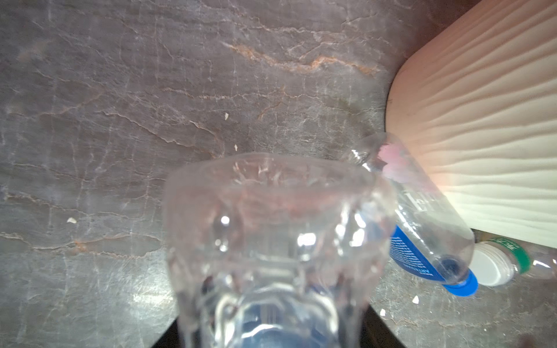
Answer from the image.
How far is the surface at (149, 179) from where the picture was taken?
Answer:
Around 16.6 cm.
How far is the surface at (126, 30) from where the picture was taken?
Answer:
Around 16.7 cm.
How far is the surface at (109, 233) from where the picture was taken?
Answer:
Around 15.7 cm.
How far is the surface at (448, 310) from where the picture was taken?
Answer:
Around 24.4 cm.
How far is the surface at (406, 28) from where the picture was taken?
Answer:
Around 24.9 cm.
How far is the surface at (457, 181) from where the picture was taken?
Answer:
Around 17.0 cm.
